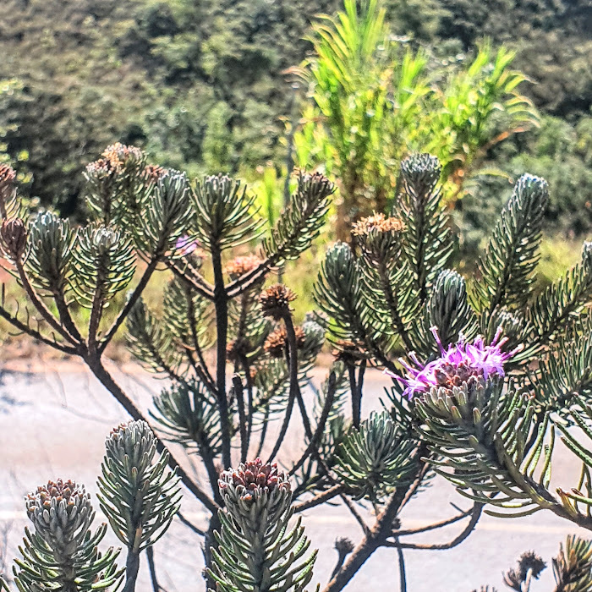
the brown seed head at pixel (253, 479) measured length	27 mm
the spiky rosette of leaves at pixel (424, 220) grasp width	30 mm
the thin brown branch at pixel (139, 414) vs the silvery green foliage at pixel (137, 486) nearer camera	the silvery green foliage
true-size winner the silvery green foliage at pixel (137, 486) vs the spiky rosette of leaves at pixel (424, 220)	the spiky rosette of leaves
